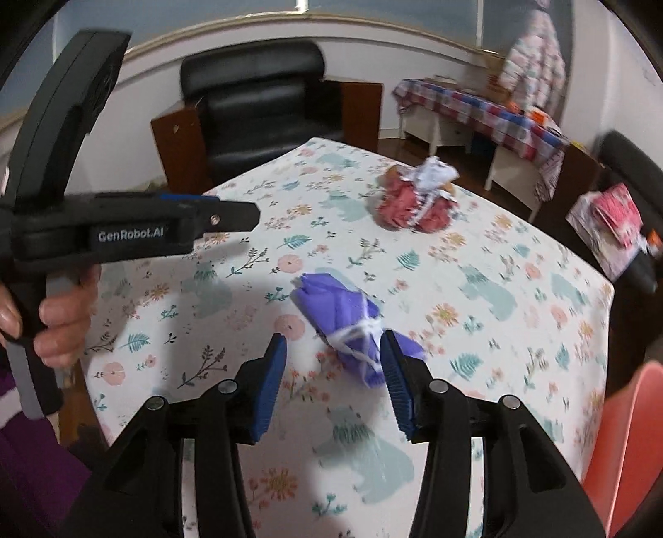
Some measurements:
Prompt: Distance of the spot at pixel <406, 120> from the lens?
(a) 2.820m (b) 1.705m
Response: b

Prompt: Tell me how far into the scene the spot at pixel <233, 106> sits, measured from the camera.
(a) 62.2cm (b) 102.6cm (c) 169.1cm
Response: b

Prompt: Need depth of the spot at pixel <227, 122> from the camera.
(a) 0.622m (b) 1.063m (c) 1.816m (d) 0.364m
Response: b

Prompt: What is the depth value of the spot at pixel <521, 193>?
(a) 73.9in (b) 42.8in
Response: b

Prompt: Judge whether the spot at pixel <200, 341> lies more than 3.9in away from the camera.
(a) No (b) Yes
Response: b

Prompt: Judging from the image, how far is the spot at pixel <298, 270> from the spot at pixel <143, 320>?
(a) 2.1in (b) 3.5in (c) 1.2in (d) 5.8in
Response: d

